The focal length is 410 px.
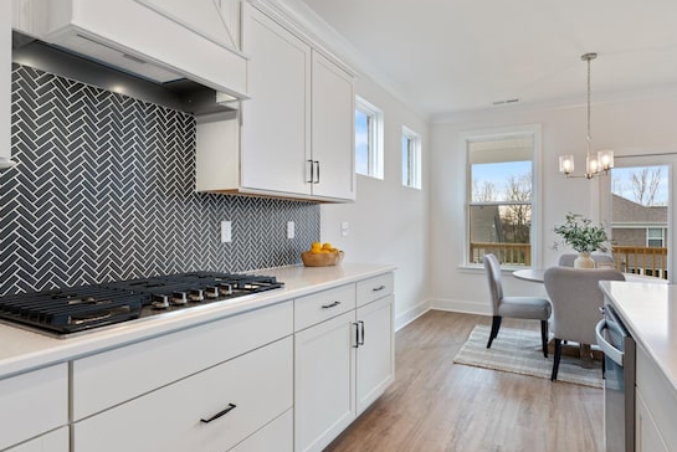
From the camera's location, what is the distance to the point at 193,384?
1289mm

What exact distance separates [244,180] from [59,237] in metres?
0.77

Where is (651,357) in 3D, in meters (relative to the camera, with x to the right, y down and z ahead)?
(0.76, 0.32, 0.99)

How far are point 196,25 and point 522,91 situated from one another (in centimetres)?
415

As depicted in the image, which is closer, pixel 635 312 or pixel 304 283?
pixel 635 312

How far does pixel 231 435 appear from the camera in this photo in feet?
4.74

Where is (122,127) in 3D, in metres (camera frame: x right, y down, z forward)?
(-0.94, -0.43, 1.75)

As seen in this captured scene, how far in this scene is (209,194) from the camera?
2.13m

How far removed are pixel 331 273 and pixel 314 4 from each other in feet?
6.16

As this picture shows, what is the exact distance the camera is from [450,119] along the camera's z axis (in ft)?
18.6

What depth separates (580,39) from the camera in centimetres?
336

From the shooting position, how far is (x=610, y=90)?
4.68 m

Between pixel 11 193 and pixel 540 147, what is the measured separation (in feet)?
17.6

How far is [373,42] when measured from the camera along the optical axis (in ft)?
11.3

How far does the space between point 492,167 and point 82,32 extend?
17.1 feet

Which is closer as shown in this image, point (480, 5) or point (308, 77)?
point (308, 77)

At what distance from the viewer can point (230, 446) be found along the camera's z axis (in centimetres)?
144

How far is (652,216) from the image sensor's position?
4.65 m

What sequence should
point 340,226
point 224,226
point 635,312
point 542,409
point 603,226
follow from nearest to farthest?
point 635,312
point 224,226
point 542,409
point 340,226
point 603,226

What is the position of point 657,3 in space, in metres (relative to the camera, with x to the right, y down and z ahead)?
(2.19, -1.53, 2.81)

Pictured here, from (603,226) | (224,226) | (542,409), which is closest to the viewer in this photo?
(224,226)

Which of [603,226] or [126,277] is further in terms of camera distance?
[603,226]

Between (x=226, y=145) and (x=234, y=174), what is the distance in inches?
6.0
